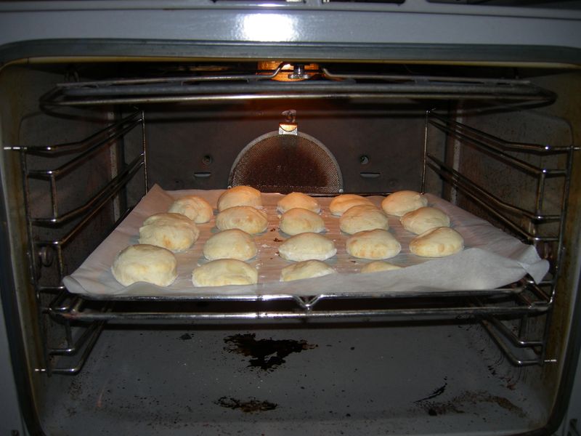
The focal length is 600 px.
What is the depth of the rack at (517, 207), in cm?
75.3
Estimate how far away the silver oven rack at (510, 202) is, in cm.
75.3
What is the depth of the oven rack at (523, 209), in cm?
75.3
